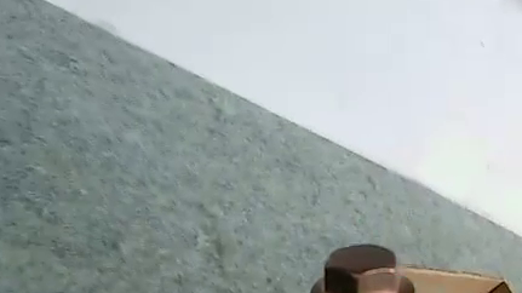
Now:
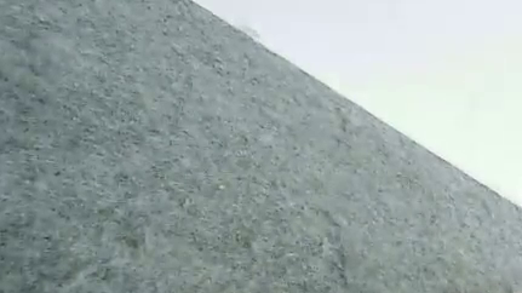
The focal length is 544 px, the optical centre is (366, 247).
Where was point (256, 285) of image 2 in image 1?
[126, 284]
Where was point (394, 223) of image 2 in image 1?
[274, 207]
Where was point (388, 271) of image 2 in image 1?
[268, 256]
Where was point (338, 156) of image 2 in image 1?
[212, 147]
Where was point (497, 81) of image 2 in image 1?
[365, 60]
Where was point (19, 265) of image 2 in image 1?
out of view
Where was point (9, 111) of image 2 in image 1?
out of view
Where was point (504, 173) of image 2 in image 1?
[386, 147]
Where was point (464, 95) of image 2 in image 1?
[336, 75]
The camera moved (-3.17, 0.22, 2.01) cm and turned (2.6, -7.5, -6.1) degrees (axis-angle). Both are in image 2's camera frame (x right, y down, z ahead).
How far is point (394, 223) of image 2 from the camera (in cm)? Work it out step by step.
Same point in image 1: (274, 207)
Lens distortion: small
Corrected for the turn = (274, 207) rotated by (-2.6, 7.5, 6.1) degrees = (349, 226)
Disparity in x = 349 - 394 = -45 px
Pixels from centre = 349 - 366 = -17 px
Depth = (focal length * move right - pixels from centre * move ahead) / disparity = (544 * (-3.17) - (-17) * 2.01) / (-45) = (-1724.48 - (-34.17)) / (-45) = -1690.31 / (-45) = 37.6 cm
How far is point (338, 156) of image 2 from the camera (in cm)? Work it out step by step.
Same point in image 1: (212, 147)
Lens distortion: small
Corrected for the turn = (212, 147) rotated by (-2.6, 7.5, 6.1) degrees = (297, 163)
Disparity in x = 297 - 338 = -41 px
Pixels from centre = 297 - 366 = -69 px
Depth = (focal length * move right - pixels from centre * move ahead) / disparity = (544 * (-3.17) - (-69) * 2.01) / (-41) = (-1724.48 - (-138.69)) / (-41) = -1585.79 / (-41) = 38.7 cm
